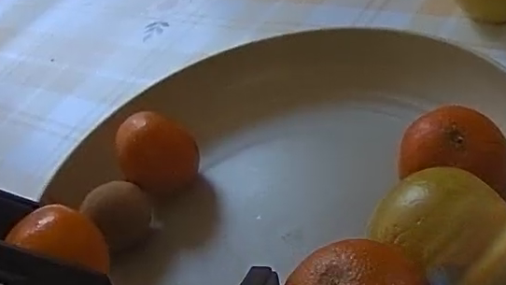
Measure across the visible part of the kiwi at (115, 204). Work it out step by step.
Physical span ≈ 2.6 cm
Edge pixels: (100, 185), (143, 240)
Span in pixels = √((143 − 100)² + (240 − 185)²) = 70 px
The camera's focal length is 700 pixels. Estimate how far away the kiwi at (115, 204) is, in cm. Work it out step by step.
Depth = focal length × physical span / span in pixels = 700 × 2.6 / 70 = 26.0 cm
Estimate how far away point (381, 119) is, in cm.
28.4
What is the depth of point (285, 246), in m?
0.244
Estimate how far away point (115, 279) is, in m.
0.247
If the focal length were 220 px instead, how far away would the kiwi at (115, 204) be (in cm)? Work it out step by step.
Depth = focal length × physical span / span in pixels = 220 × 2.6 / 70 = 8.2 cm
